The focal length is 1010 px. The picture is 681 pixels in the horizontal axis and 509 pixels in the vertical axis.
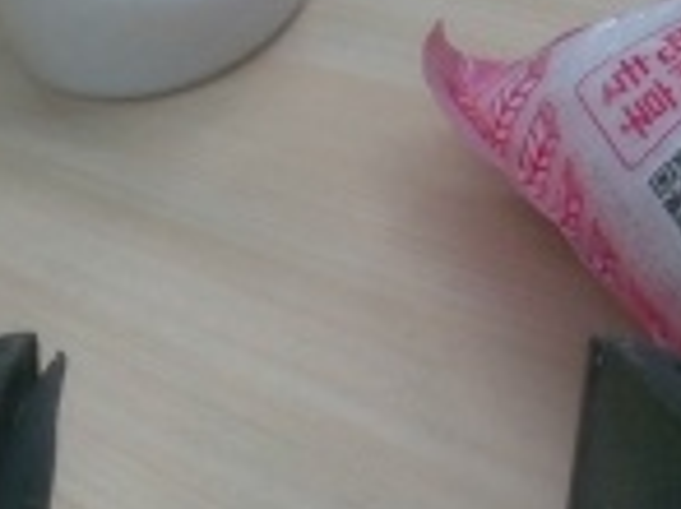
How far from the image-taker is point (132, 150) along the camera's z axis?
230 millimetres

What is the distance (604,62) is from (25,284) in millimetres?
119

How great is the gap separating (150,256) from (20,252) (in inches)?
1.22

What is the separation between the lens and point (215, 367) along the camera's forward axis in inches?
7.21

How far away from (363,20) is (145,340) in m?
0.102

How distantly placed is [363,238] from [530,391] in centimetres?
4.8

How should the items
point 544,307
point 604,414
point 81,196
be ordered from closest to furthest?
point 604,414 < point 544,307 < point 81,196

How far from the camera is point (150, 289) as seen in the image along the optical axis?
199 mm

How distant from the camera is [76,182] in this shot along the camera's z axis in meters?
0.226

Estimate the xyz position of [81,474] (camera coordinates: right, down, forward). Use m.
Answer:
(-0.046, 0.039, 0.171)

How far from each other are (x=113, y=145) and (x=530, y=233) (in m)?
0.099

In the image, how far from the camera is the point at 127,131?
0.770 ft

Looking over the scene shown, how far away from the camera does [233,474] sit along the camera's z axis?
0.166 metres

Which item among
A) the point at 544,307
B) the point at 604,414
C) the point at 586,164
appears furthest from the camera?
the point at 544,307

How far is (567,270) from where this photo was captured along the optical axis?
186mm

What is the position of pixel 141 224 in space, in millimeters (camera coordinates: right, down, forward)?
(-43, -6, 212)

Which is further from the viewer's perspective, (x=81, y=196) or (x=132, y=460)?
(x=81, y=196)

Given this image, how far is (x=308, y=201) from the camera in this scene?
20.9 centimetres

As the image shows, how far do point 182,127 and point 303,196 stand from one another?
1.60 inches

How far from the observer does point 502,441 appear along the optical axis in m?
0.164

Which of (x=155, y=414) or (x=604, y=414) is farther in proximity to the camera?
(x=155, y=414)

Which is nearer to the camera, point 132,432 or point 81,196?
point 132,432

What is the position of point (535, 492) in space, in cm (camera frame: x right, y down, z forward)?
(2.9, 3.7, 15.6)
